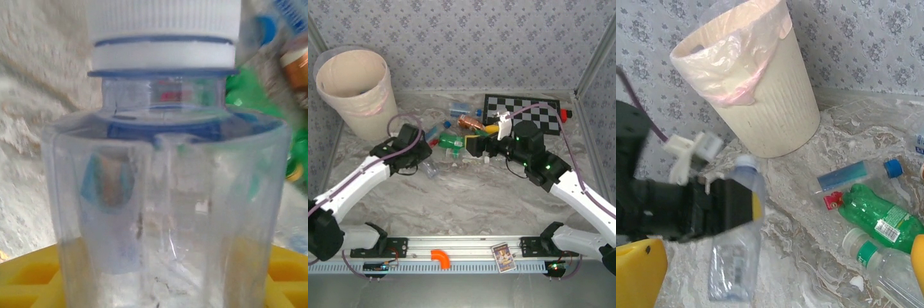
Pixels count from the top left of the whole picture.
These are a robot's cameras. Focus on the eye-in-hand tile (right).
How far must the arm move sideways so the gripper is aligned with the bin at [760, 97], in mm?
left 50mm
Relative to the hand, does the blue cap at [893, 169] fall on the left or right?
right
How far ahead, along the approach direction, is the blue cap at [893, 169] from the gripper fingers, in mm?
303mm
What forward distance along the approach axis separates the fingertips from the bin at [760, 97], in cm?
43.1cm
